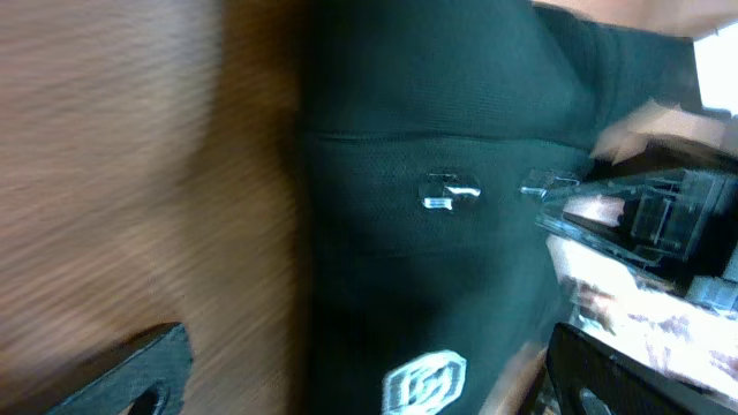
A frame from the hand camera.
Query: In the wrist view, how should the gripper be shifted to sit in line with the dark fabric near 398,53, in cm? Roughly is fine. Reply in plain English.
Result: That's 1 cm right and 7 cm up.
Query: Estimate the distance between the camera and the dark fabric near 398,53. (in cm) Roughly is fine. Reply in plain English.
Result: It's roughly 9 cm from the lens.
